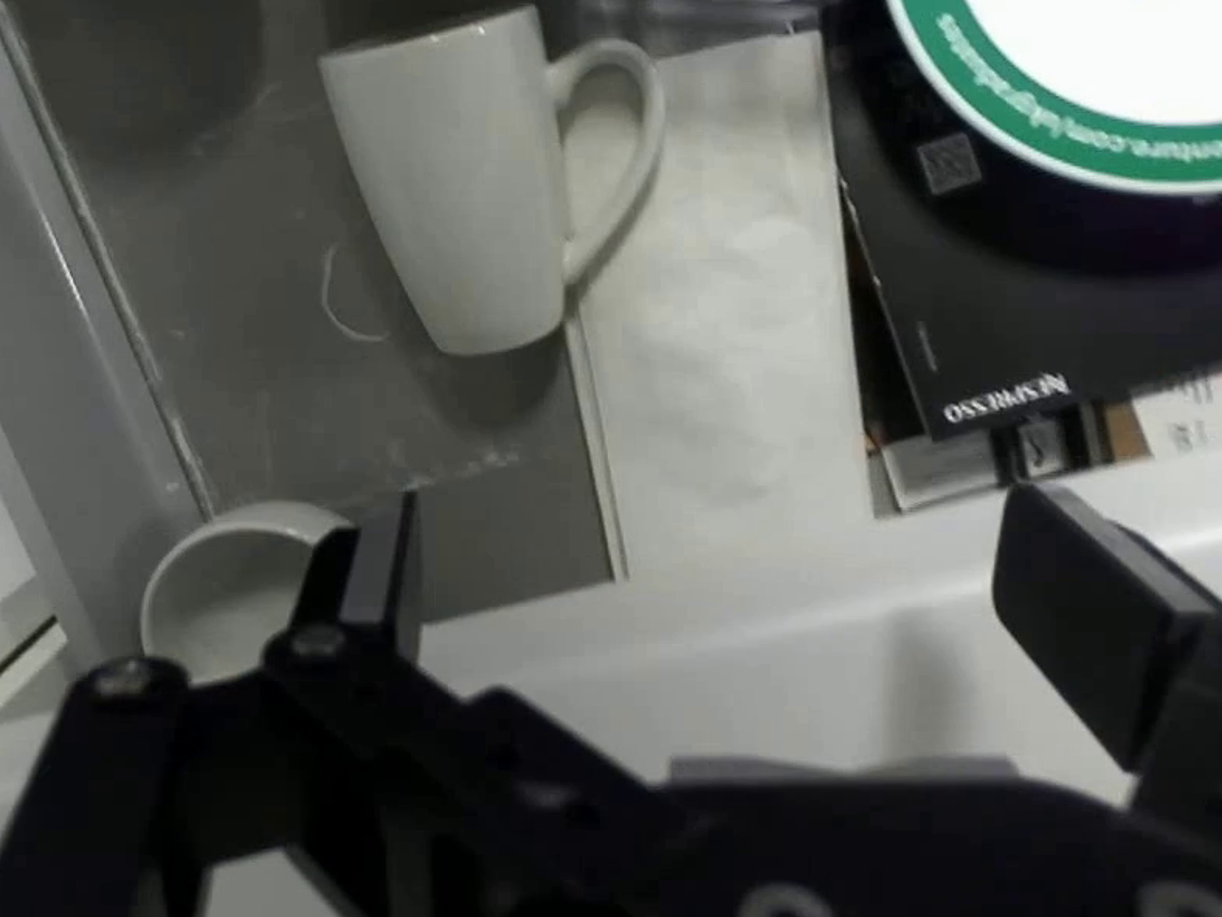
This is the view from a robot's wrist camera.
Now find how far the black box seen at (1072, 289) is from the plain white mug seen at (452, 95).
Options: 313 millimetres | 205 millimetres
205 millimetres
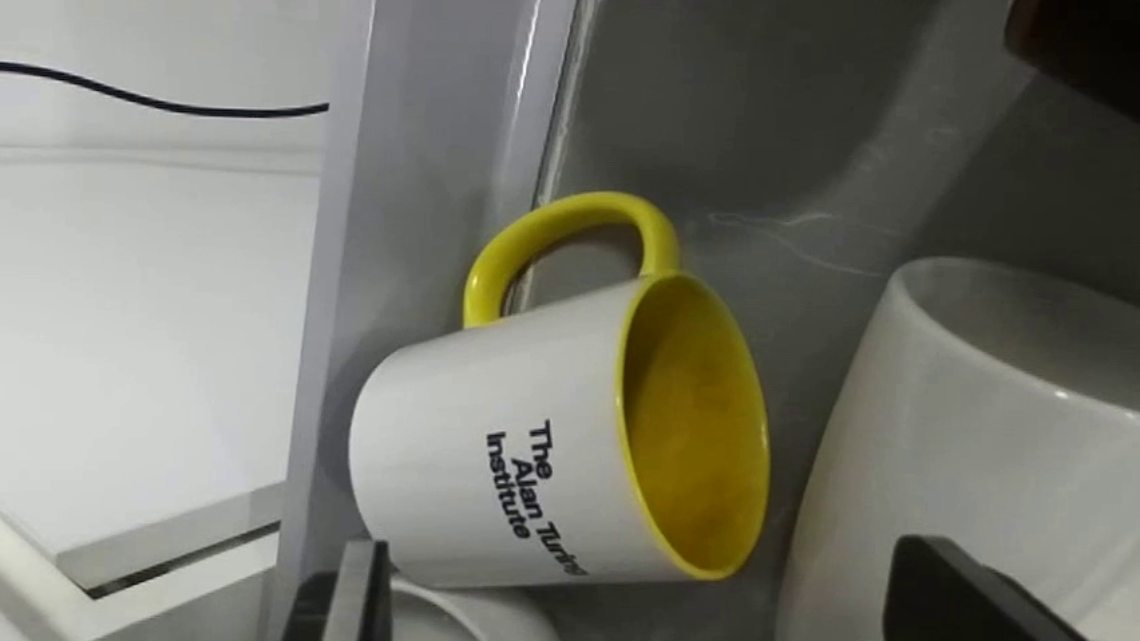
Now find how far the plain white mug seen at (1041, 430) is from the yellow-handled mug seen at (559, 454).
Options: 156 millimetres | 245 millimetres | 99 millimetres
99 millimetres
